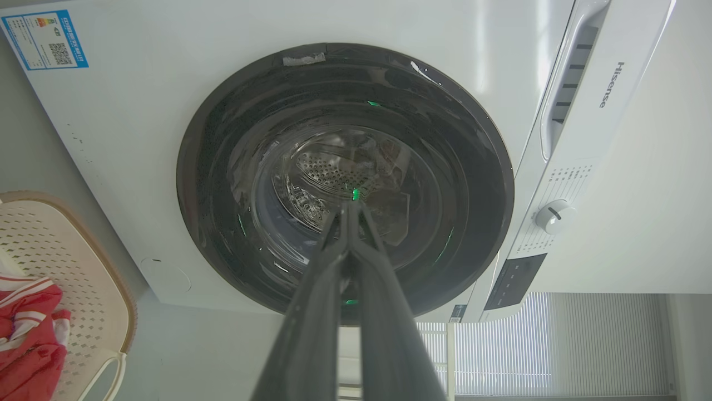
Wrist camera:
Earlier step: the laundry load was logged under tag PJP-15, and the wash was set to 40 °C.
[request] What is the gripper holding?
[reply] Nothing visible.
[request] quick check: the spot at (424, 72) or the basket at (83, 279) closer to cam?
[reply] The spot at (424, 72).
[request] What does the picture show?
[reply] A gripper is in front of a white Hisense front-loading washing machine with a dark round door, beside a light-coloured basket holding red and white fabric.
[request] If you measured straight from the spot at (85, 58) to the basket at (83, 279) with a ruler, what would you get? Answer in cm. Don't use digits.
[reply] Thirty-two centimetres.
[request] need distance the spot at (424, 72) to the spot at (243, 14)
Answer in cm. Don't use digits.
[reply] Twenty-two centimetres.
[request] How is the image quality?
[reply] The image is slightly hazy, with bright glare at the blinds and reflections on the dark glass.
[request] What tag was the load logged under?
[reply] The load was logged under tag PJP-15.
